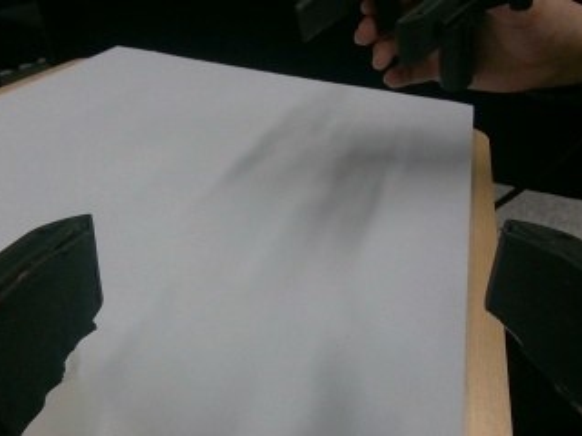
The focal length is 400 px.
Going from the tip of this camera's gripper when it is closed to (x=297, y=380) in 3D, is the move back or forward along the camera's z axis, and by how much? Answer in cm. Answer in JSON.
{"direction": "forward", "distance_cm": 7.7}

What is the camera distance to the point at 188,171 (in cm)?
32.4

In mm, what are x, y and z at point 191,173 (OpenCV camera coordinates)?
(-83, -37, 323)

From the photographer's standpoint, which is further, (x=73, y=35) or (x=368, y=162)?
(x=73, y=35)

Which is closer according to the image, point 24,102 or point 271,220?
point 271,220

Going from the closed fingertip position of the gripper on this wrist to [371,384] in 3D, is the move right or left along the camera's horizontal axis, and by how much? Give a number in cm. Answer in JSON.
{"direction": "right", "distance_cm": 3.8}

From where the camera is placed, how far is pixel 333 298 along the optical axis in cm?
23.2

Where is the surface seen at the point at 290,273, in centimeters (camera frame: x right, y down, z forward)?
(-0.1, 3.4, 24.4)

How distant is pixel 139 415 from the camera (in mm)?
168

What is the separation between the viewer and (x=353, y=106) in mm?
456

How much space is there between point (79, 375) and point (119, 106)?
1.058 ft

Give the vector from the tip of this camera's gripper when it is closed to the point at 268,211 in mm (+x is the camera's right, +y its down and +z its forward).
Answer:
(-17, -11, 179)

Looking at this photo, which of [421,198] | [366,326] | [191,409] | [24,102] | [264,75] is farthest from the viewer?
[264,75]

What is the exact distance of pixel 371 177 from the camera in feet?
1.12

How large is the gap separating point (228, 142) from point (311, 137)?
0.08 metres

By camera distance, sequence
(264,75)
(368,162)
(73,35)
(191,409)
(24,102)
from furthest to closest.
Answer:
(73,35), (264,75), (24,102), (368,162), (191,409)

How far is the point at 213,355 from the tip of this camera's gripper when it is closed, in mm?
111

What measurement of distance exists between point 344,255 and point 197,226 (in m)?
0.10

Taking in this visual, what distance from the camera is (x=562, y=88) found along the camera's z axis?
31.5 centimetres

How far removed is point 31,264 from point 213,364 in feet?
0.48

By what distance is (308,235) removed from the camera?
0.902 ft

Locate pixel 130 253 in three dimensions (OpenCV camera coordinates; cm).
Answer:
(-10.3, 2.3, 24.4)

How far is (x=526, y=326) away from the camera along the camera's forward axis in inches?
3.01

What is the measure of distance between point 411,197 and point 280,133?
0.14 metres

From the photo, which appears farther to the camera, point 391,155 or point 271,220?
point 391,155

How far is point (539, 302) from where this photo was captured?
7.3cm

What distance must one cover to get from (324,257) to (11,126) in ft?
1.11
